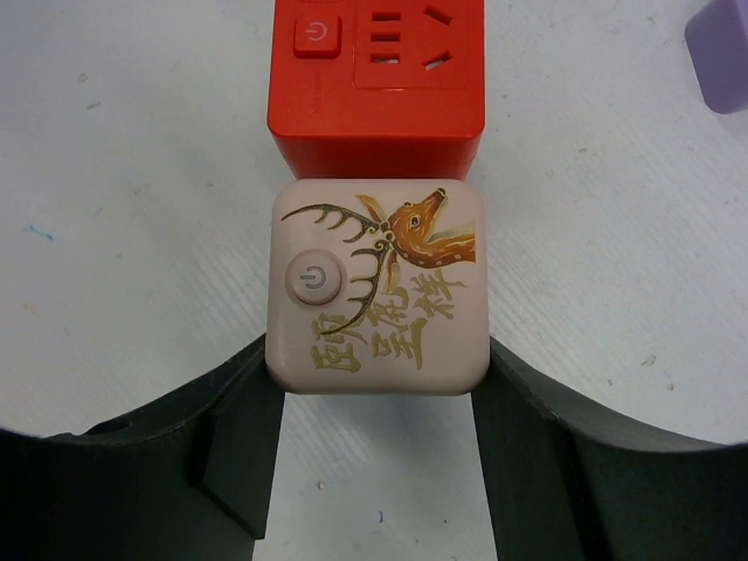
**Question:** Is the red socket cube at [374, 83] beyond where the jaws end up after a 3.5in advance along their pointing direction? Yes or no?
**Answer:** no

**Question:** Under 3.3in from my fingertips to the deer-printed cube at [376, 292]? Yes or no?
**Answer:** yes

